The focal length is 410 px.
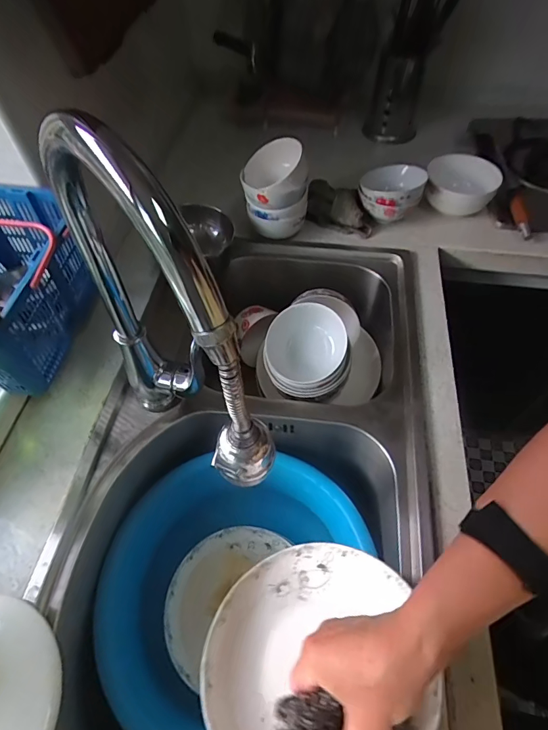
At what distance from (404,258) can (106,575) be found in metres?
0.646

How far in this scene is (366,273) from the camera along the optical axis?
69.6cm

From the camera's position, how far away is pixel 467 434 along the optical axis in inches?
52.21

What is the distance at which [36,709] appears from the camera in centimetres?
38.2

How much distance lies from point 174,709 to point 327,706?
267 mm

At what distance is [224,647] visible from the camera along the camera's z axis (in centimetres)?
37.4

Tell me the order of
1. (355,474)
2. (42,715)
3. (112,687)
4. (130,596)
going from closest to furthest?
(42,715) → (112,687) → (130,596) → (355,474)

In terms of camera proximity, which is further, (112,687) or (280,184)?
(280,184)

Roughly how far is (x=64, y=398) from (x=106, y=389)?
0.057 metres

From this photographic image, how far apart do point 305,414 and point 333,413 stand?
0.038 m

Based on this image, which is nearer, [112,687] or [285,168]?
[112,687]

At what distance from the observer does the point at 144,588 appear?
524 mm

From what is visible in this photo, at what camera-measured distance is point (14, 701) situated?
0.386 metres

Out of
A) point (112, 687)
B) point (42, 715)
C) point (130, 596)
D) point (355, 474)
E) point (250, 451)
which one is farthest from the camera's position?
point (355, 474)

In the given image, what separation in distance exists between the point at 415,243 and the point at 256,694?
0.683 metres

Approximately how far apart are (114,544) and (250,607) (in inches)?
8.08

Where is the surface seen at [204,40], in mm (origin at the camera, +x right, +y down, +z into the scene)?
(-144, -669, 838)

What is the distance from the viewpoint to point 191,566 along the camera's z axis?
0.570 metres

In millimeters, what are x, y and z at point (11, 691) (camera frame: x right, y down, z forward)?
(-252, 314, 391)

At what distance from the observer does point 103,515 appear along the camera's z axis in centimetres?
49.8

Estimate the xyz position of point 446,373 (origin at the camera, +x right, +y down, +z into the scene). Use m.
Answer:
(0.241, 0.012, 0.568)

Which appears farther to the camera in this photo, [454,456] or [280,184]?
[280,184]

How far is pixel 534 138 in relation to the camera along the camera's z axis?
0.923 meters
